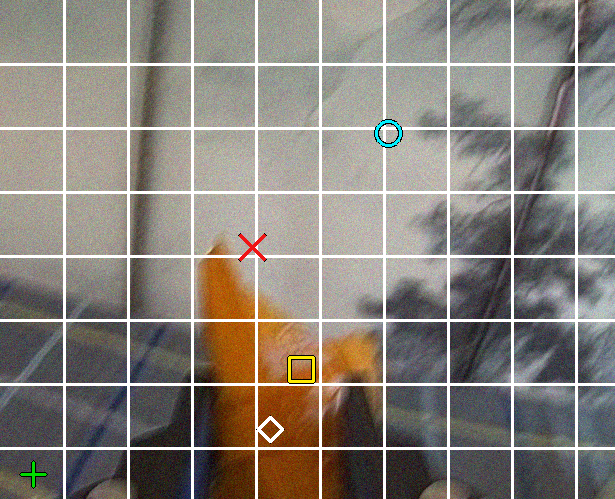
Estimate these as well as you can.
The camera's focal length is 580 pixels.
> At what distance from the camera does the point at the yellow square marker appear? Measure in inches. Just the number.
4.4
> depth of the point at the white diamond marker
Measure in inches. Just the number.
4.1
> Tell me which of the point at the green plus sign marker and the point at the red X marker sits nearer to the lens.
point at the green plus sign marker
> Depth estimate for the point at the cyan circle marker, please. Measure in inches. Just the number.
26.6
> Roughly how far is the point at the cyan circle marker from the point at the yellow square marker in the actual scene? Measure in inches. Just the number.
23.4
